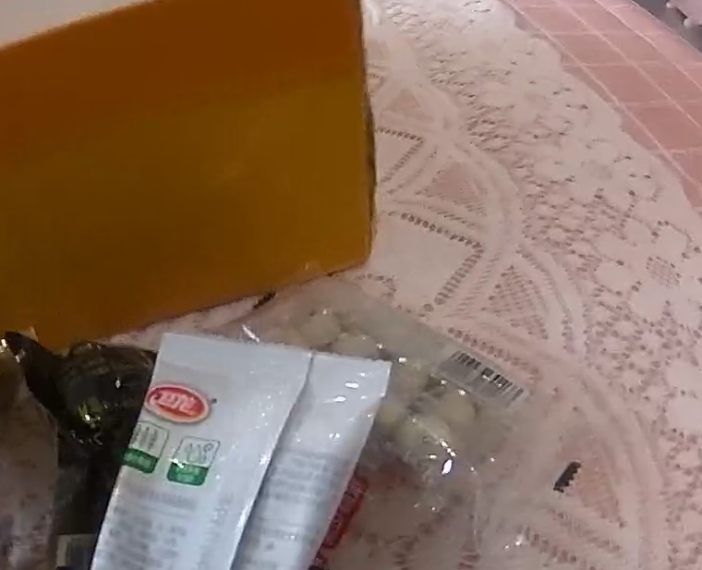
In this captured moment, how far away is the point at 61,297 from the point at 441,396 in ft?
0.407

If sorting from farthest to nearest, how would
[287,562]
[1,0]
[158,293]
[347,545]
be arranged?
[1,0]
[158,293]
[347,545]
[287,562]

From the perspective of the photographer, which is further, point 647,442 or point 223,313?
point 223,313

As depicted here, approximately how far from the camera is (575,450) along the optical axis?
20.0 centimetres

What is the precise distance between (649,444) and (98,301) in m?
0.185

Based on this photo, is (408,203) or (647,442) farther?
(408,203)

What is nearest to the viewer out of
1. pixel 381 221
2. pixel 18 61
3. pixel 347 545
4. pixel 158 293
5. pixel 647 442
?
pixel 18 61

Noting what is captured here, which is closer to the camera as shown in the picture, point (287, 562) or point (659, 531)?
point (287, 562)

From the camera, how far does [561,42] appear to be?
40.4 centimetres

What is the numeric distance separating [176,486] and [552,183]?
21.9 cm

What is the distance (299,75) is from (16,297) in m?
0.113

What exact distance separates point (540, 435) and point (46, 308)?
163 millimetres

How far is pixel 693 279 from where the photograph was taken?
0.834 feet

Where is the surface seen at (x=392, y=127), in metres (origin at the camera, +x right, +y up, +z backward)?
(0.021, 0.075, -0.324)

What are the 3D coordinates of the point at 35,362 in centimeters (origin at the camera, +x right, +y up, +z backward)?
(-8.7, -2.0, -17.8)

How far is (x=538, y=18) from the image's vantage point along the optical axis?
1.408 feet

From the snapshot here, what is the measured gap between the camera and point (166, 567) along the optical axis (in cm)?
12.5

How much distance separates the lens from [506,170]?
0.299m

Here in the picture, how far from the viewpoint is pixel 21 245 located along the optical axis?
0.634 ft

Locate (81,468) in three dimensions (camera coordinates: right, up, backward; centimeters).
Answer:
(-6.8, -4.6, -16.3)

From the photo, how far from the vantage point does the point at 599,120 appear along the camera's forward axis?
335mm

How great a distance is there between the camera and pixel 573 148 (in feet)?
1.029

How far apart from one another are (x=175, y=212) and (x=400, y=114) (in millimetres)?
159
